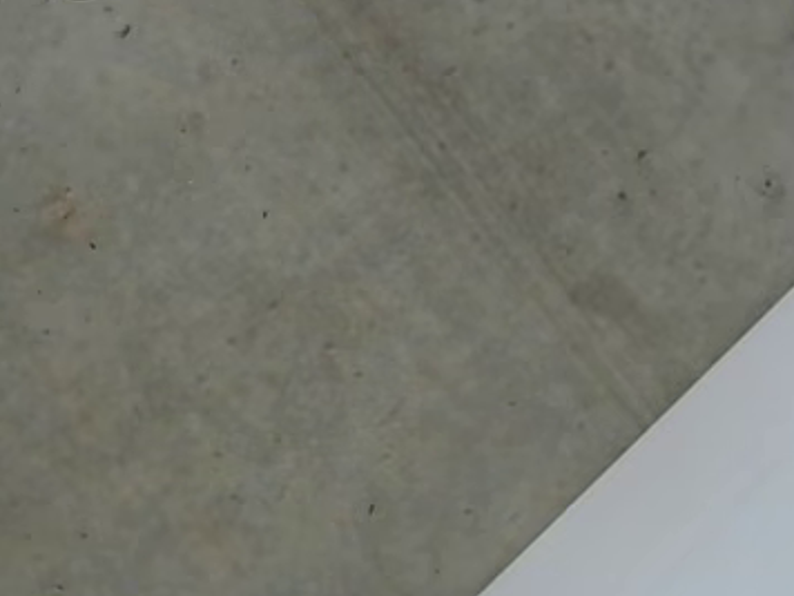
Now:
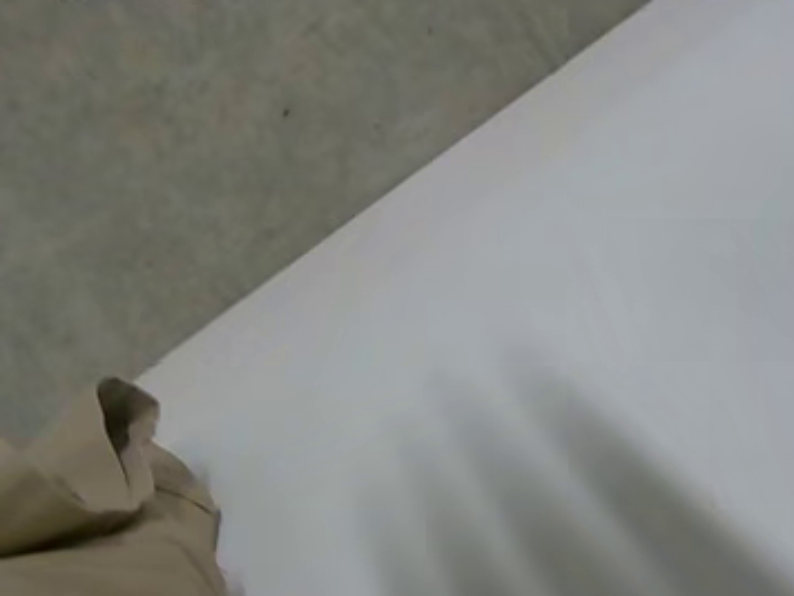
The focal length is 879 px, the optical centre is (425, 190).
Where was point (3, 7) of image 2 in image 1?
[77, 429]
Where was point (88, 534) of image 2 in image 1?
out of view
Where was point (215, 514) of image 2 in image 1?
out of view
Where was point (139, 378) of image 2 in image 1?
out of view
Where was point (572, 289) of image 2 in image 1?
out of view
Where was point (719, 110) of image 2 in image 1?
out of view
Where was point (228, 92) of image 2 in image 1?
[310, 494]
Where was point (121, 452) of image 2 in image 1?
out of view
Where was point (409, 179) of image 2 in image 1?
[508, 570]
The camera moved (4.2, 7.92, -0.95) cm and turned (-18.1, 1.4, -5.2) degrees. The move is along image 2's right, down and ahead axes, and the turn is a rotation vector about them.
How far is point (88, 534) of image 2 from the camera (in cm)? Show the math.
Same point in image 1: out of view, so can't triangulate
Estimated depth ≈ 26.7 cm
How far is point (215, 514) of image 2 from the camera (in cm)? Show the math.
Same point in image 1: out of view, so can't triangulate
Estimated depth ≈ 39.0 cm
